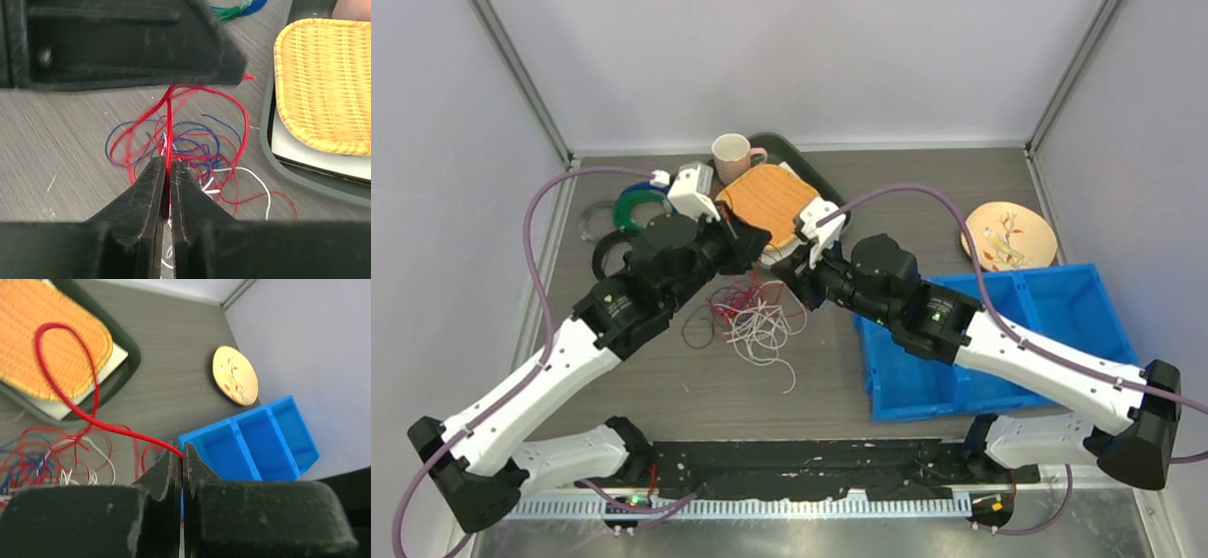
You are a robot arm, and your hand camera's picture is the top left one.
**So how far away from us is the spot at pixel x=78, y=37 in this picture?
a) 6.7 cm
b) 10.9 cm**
b

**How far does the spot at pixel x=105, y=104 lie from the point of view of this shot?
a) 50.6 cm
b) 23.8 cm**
a

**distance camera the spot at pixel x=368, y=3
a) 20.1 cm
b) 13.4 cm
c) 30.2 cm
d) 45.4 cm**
d

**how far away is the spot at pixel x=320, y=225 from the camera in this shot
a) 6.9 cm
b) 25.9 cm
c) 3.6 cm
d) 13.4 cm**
c

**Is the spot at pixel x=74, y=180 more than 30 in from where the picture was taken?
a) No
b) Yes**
a

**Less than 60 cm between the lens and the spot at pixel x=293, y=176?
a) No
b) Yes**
b

